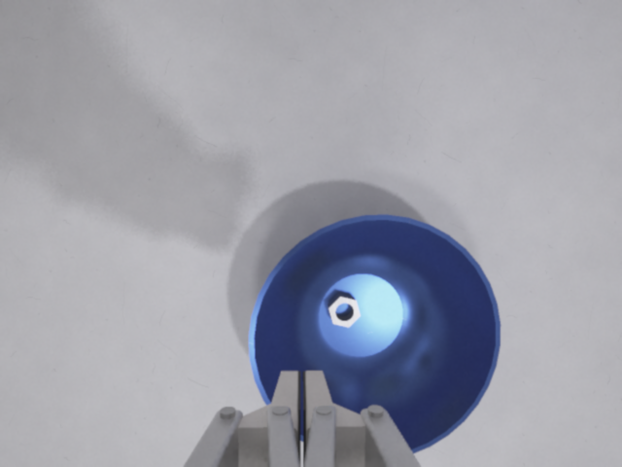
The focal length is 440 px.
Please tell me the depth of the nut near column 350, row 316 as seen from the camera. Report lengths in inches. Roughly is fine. 12
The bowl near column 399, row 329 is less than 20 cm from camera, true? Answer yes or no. No
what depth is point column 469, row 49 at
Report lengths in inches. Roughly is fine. 12
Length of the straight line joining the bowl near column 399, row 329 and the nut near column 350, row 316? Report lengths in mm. 39
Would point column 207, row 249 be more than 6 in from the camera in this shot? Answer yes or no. Yes
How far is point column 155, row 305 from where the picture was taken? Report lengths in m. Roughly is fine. 0.30
